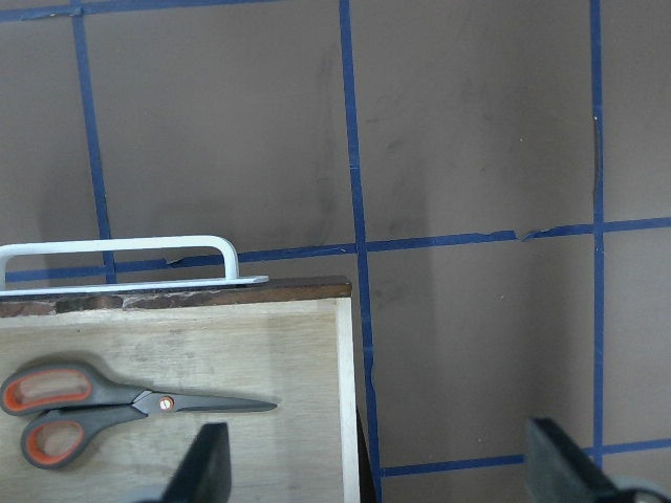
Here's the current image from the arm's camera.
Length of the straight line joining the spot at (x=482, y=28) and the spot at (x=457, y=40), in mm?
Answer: I'd say 26 mm.
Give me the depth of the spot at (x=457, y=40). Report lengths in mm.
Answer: It's about 454 mm away.
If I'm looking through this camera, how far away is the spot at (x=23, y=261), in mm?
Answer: The camera is 465 mm from the spot at (x=23, y=261).
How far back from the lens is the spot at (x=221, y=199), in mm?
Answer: Approximately 465 mm.
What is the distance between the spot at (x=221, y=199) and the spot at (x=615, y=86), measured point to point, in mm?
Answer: It comes to 395 mm.
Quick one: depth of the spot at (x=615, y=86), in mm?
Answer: The camera is 466 mm from the spot at (x=615, y=86).
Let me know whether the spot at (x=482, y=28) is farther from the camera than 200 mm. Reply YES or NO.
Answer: YES
